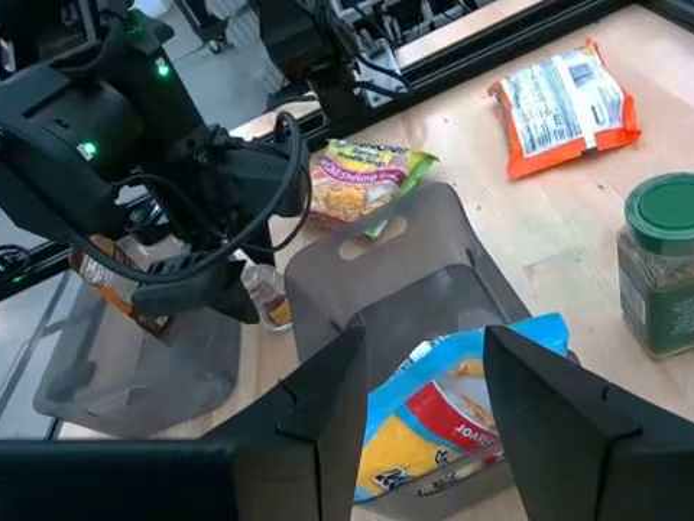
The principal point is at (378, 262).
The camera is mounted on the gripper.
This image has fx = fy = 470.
Please provide the camera-relative position of the packet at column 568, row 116 as an (x, y, z) triple in millimeters, using the convention x right, y down, z forward.
Answer: 170, -132, 417
